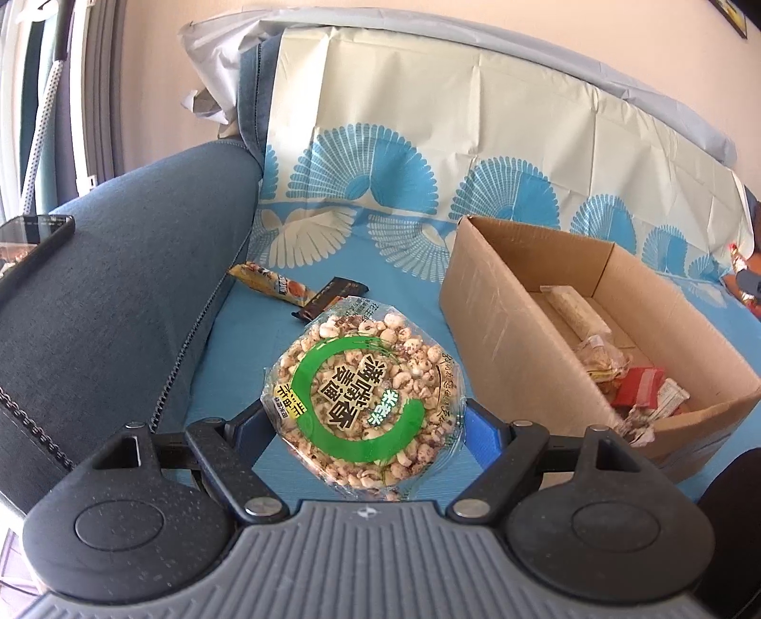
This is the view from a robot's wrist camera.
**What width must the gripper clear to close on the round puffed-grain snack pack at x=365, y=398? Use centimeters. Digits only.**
7.2

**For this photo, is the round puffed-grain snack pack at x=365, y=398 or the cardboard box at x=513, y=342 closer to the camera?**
round puffed-grain snack pack

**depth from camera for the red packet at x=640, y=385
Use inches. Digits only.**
11.3

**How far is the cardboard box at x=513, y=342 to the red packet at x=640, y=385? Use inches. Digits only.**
6.8

